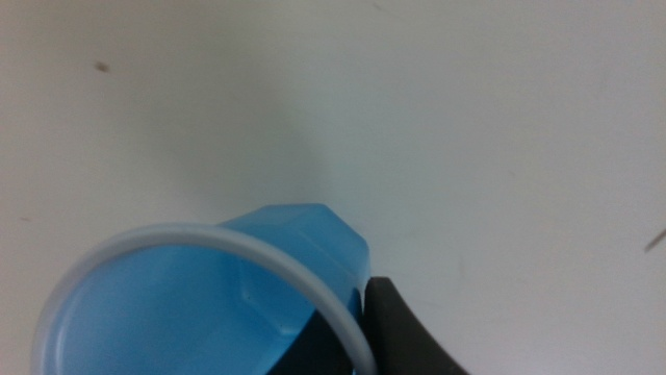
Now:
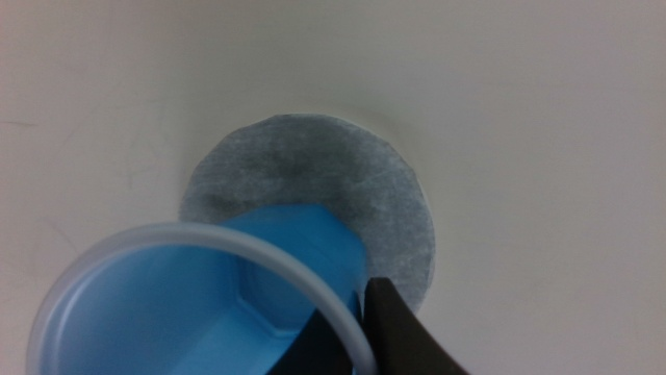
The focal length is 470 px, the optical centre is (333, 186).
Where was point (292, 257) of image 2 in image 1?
moved
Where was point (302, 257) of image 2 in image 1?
moved
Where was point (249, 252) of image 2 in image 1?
moved
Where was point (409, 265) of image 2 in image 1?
out of view
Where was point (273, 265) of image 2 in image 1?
moved
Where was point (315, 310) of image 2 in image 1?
on the gripper
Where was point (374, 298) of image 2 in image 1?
on the gripper
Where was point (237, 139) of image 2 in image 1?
out of view
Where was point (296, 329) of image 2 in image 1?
on the gripper
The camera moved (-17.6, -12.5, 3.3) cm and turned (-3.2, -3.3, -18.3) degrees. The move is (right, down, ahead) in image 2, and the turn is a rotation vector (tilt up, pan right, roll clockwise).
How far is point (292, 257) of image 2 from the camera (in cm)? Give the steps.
Same point in image 1: it moved, so can't triangulate
Depth by eye: about 16.0 cm
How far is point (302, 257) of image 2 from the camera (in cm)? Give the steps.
Same point in image 1: it moved, so can't triangulate
Depth by eye: about 16.1 cm
